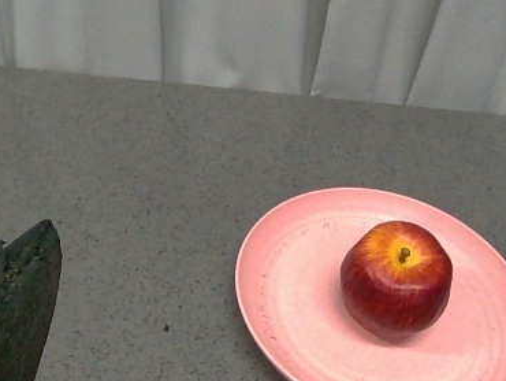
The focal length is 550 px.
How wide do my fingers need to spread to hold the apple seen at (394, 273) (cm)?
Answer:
8.2 cm
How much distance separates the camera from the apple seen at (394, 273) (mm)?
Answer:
378 mm
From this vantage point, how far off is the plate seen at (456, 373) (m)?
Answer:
0.391 m
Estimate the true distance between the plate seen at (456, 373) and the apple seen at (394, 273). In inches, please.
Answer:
3.6 in
